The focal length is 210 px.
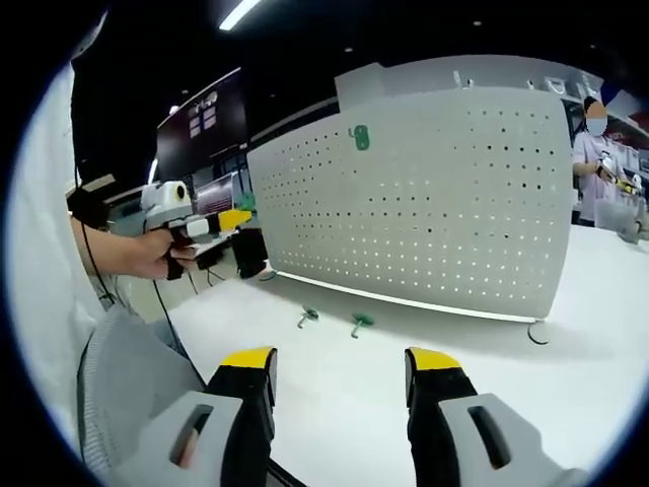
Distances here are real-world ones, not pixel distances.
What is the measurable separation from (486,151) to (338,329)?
377 mm

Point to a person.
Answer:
(593, 152)

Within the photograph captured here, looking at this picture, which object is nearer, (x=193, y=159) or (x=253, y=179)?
(x=253, y=179)

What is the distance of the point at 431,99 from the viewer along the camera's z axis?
23.9 cm

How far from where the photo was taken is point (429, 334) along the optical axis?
1.020ft

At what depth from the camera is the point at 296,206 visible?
1.594ft

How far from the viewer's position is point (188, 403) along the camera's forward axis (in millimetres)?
46

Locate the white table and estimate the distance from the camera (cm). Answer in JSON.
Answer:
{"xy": [334, 405], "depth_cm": 22.0}

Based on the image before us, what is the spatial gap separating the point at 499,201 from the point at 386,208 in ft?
0.622

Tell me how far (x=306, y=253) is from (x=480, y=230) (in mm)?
385

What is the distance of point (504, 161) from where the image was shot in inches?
8.42

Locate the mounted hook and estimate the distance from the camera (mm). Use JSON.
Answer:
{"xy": [360, 137], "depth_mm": 332}

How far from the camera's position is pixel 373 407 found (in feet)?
0.684

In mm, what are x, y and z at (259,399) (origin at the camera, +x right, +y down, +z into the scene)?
(-28, 53, 59)

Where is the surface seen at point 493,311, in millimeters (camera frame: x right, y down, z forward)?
(275, 110, 295)

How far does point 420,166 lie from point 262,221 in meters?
0.460

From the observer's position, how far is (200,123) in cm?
62.7

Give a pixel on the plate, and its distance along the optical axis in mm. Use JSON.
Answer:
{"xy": [427, 193], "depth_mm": 305}

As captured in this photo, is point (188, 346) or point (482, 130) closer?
point (482, 130)

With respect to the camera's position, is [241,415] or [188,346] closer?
[241,415]

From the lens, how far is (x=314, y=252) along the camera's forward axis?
504 mm
